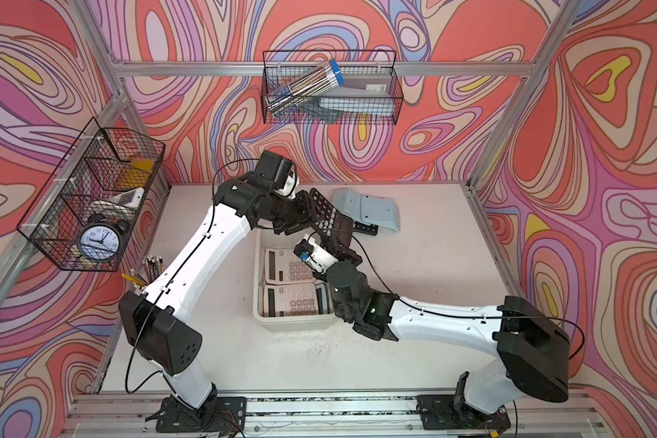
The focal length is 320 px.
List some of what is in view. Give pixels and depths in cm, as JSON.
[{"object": "black alarm clock", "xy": [101, 240], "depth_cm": 68.7}, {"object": "aluminium base rail", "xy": [279, 429], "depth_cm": 73.5}, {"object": "yellow item in basket", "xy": [136, 175], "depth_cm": 79.6}, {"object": "grey white box in basket", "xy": [358, 93], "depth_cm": 89.9}, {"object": "white device in basket", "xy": [132, 198], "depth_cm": 74.1}, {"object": "clear tube of pencils", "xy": [318, 82], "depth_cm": 79.9}]
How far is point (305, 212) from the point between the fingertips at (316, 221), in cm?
10.8
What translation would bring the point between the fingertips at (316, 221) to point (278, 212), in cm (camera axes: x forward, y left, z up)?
-13.7, 7.8, 2.1
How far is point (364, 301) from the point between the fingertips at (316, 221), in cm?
22.7
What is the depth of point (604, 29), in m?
0.724
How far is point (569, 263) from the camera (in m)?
0.810
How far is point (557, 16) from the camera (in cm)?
81.5
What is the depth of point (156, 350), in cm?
44.5
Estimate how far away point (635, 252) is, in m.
0.654
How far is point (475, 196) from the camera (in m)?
1.248
